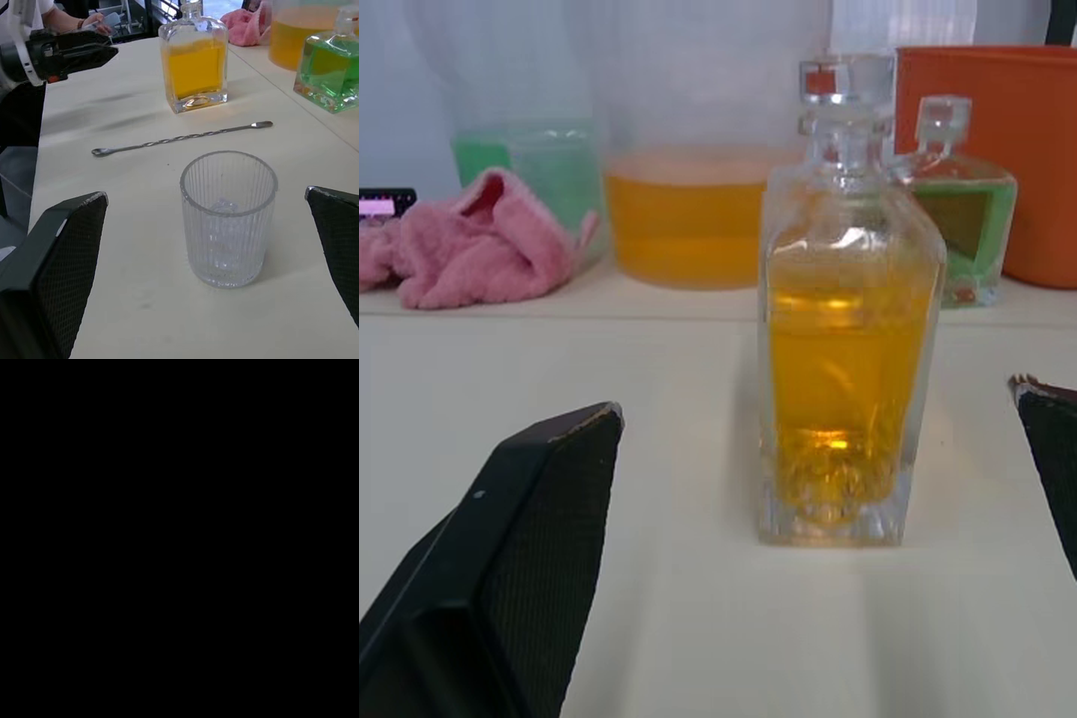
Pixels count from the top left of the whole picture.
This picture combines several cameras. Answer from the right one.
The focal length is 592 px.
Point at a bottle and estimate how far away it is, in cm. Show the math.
Pixel: (847, 328)
Edges: (758, 299), (939, 304)
Span in pixels = sqrt((939 - 758)^2 + (304 - 299)^2) = 181 px
True span: about 5.6 cm
Distance from the camera = focal length * true span / span in pixels = 592 * 5.6 / 181 = 18.3 cm
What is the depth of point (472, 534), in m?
0.062
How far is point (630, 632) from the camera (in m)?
0.178
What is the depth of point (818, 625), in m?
0.181
